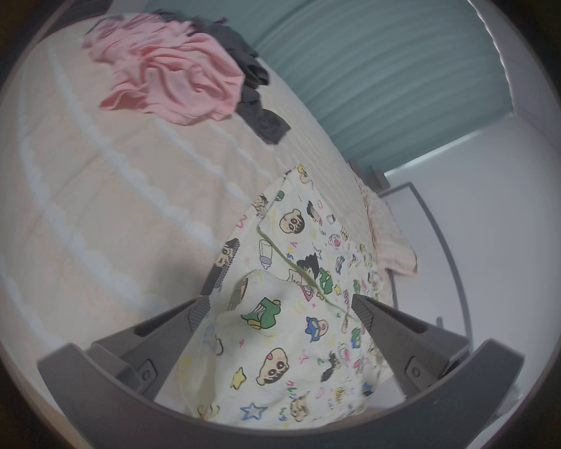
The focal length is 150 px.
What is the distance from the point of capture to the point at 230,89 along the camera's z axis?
206mm

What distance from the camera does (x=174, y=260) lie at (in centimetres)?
11.2

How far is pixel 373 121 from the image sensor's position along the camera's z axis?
1086 millimetres

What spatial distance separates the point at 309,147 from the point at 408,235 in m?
1.022

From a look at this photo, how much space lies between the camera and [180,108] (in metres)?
0.147

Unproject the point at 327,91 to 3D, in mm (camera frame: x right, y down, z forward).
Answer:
(403, -1117, 982)

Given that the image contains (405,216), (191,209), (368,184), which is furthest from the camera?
(368,184)

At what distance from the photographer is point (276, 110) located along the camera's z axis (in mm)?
424

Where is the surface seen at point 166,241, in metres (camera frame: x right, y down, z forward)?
(-0.098, 0.014, 0.113)

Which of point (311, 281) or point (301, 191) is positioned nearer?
point (311, 281)

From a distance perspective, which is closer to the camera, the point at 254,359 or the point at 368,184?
the point at 254,359

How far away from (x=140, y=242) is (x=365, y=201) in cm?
110.9

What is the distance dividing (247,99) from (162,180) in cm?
26.7

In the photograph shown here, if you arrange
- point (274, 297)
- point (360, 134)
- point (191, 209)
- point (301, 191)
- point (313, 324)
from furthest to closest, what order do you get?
1. point (360, 134)
2. point (301, 191)
3. point (313, 324)
4. point (274, 297)
5. point (191, 209)

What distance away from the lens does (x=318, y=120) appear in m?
1.198

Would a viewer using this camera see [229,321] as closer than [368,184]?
Yes

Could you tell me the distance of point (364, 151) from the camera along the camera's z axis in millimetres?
1346

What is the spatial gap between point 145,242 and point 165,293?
0.045m

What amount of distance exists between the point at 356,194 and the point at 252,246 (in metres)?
0.879

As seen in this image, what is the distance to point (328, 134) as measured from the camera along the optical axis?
1.289 metres

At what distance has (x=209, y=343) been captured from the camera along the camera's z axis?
9.9 centimetres

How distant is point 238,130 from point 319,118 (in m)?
1.303

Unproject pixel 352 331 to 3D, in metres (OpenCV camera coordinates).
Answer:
(0.160, 0.237, 0.272)
